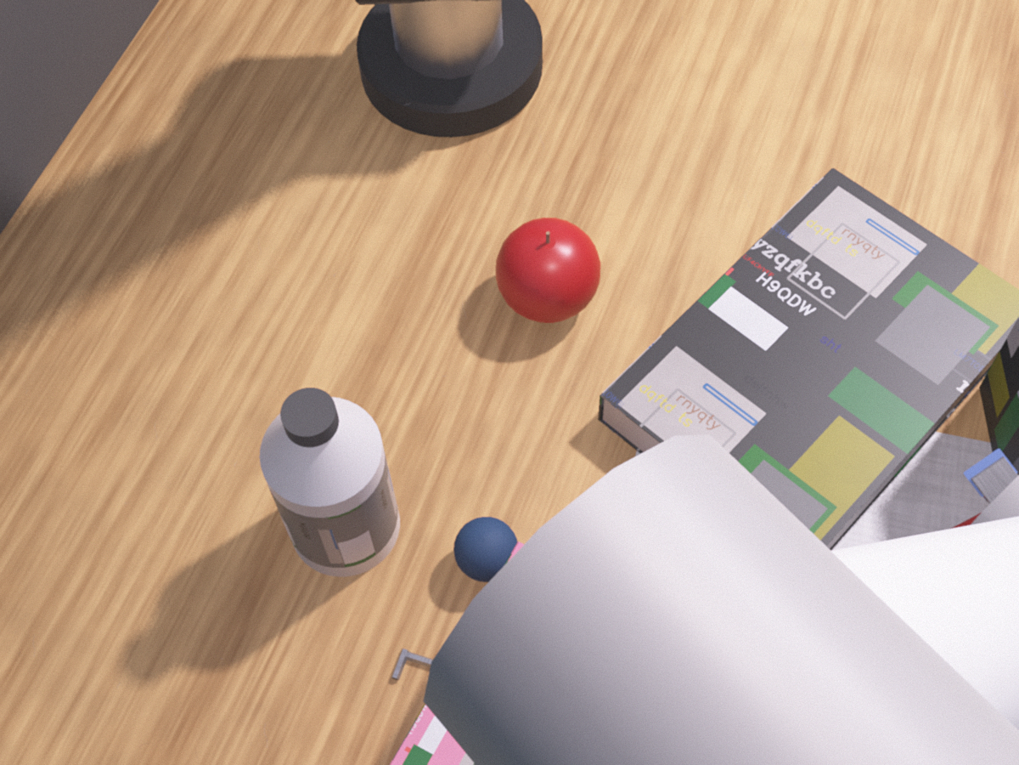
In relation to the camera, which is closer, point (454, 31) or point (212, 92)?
point (454, 31)

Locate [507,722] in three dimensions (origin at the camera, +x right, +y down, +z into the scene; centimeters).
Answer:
(-0.1, 8.1, 32.3)

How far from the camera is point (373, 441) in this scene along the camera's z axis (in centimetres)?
76.6

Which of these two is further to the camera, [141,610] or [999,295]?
[999,295]

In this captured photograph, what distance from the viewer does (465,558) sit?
2.678ft

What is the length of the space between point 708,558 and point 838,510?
529mm

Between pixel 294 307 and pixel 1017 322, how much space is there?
474mm

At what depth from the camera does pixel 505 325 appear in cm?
93.4

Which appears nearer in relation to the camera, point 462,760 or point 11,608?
point 462,760

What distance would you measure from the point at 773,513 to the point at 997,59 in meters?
0.812

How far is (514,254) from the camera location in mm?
891

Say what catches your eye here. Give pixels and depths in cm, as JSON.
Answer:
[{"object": "ball", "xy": [483, 547], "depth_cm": 81.2}]

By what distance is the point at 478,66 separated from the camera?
3.272 feet

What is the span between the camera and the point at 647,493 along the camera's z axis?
0.326 metres

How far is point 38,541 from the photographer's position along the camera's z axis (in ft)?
2.833

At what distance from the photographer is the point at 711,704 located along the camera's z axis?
0.300 metres

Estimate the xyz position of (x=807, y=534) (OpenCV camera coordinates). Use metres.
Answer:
(0.076, 0.039, 0.346)

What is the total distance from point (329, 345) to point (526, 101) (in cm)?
24.7
